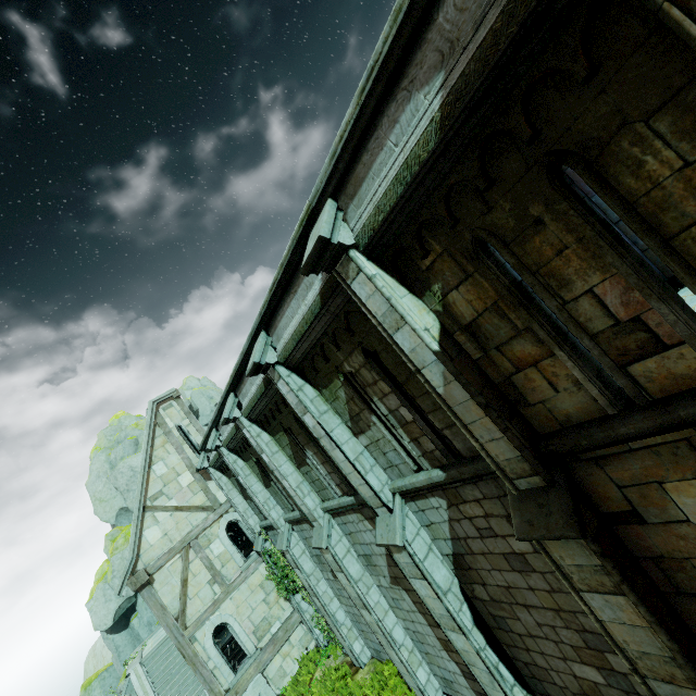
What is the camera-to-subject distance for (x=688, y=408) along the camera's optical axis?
3170 millimetres

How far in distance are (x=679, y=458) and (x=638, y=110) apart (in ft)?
10.7

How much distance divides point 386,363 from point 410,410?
0.93 meters

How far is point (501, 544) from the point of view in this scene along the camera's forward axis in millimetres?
5672

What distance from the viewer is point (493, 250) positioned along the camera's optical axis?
162 inches

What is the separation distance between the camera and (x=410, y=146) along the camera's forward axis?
363cm

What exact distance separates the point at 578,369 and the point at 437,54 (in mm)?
3471

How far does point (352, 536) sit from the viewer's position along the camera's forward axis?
9.55 meters

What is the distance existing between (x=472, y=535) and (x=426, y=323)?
406 centimetres

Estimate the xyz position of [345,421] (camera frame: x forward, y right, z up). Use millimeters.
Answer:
(7367, -58, -1554)

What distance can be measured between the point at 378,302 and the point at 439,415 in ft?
6.96

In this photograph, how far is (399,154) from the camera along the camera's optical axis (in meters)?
3.86

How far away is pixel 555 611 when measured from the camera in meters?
5.41

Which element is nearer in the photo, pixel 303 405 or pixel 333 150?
pixel 333 150

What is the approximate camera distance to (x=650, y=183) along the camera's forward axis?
2822 mm

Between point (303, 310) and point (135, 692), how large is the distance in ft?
79.0

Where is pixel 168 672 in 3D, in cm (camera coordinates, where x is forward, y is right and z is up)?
(1789, -925, -1669)

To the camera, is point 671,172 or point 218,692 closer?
point 671,172

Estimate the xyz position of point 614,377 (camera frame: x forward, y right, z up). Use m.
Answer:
(3.66, 2.81, -0.31)

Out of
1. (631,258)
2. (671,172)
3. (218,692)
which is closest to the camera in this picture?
(671,172)

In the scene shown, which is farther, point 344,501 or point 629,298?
point 344,501

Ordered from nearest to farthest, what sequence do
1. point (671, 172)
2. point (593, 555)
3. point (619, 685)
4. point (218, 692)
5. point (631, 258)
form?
point (671, 172) < point (631, 258) < point (593, 555) < point (619, 685) < point (218, 692)

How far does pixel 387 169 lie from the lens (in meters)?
4.08
